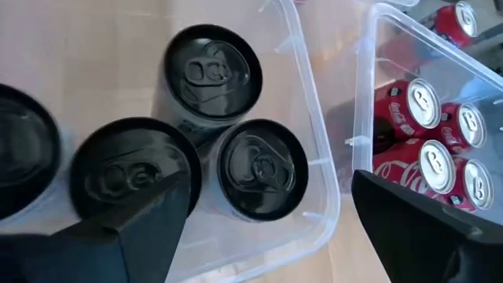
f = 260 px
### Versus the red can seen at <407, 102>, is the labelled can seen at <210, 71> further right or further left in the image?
left

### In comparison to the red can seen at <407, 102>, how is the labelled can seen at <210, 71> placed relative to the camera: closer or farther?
closer

